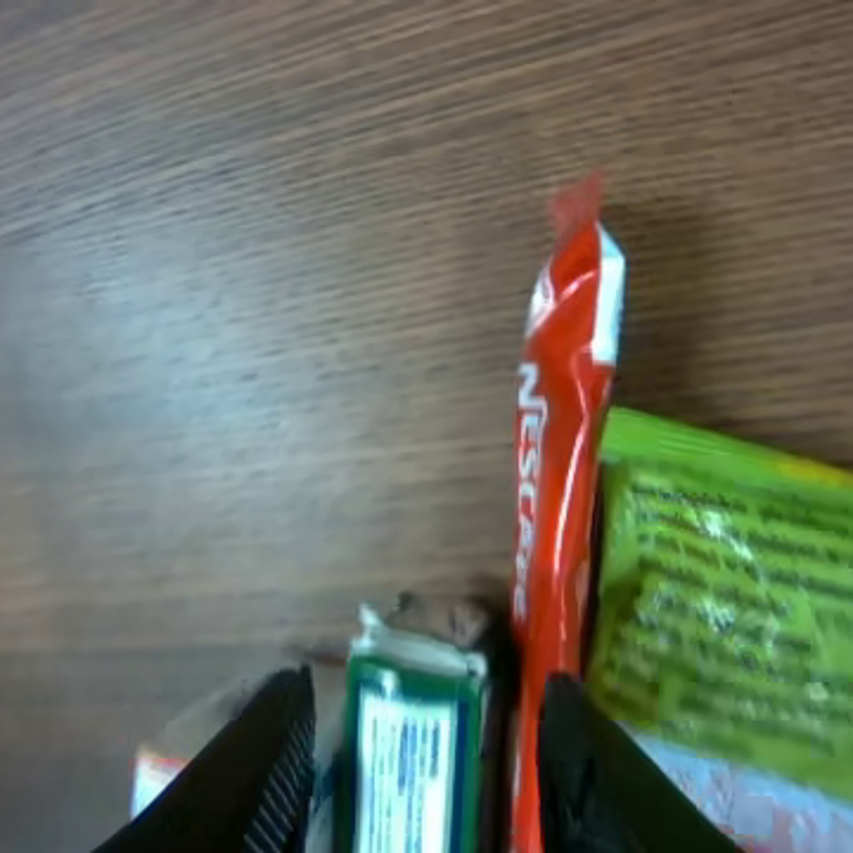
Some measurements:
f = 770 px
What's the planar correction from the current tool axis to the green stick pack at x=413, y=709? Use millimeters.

left: 2 millimeters; down: 24 millimeters

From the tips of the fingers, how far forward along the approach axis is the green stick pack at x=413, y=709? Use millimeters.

24 millimeters

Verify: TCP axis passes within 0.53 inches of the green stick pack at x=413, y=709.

no

